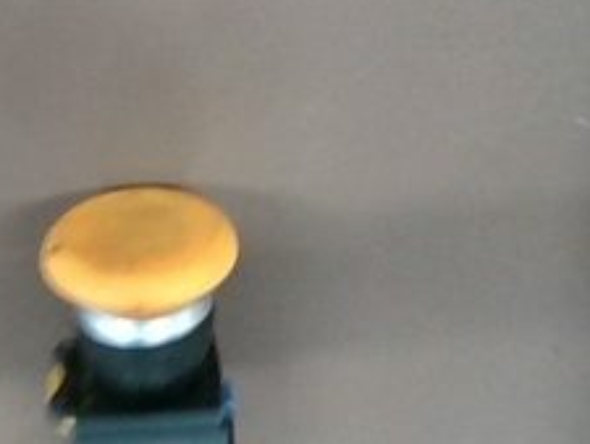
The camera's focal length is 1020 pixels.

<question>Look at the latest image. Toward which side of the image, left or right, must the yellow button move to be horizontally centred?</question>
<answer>right</answer>
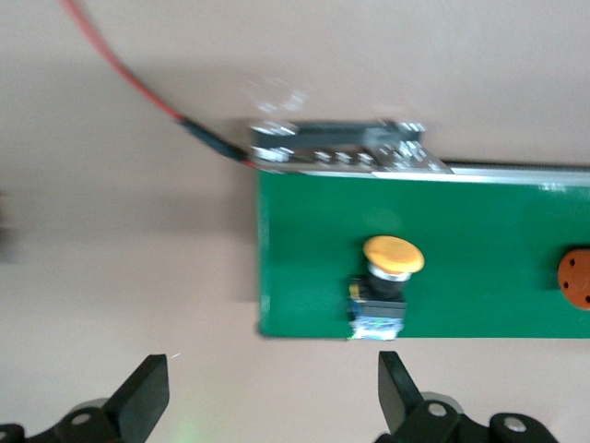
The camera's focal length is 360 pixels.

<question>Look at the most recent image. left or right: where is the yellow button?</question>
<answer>right</answer>
